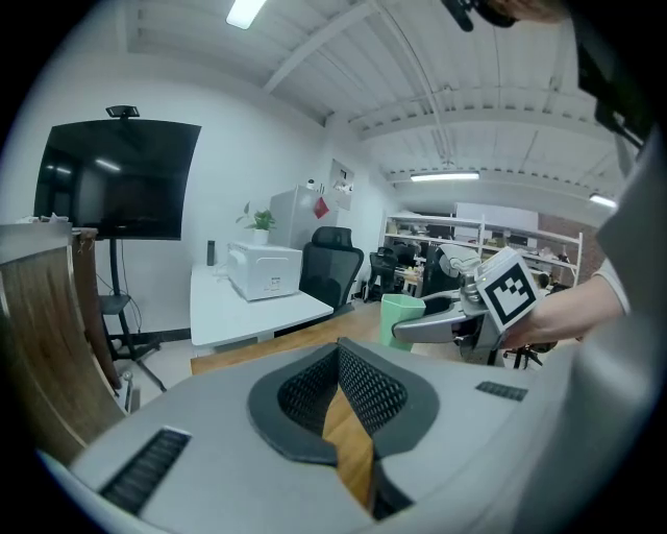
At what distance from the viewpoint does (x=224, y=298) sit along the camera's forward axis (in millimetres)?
659

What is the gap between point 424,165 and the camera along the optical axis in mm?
2642

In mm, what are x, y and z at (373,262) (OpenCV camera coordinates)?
(643, -37, 2656)

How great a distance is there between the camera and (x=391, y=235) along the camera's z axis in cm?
336.7

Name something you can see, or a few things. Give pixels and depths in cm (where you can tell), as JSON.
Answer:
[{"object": "cup", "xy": [402, 317], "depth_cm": 20.0}, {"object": "TV", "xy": [116, 176]}]

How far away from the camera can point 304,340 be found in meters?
0.527

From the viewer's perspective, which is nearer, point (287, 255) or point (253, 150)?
point (287, 255)

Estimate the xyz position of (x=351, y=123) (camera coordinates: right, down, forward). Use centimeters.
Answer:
(23.2, -209.9, 187.8)

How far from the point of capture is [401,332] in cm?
18.5

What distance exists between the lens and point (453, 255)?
1.074 metres

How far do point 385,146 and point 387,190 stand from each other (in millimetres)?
1123

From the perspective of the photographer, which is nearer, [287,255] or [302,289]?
[287,255]

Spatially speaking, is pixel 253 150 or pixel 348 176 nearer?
pixel 253 150

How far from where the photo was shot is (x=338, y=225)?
7.029 feet

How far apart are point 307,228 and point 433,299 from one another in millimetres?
1232

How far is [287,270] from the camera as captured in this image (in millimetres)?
797

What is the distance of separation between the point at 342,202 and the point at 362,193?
1.720ft

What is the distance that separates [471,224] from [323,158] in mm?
2841
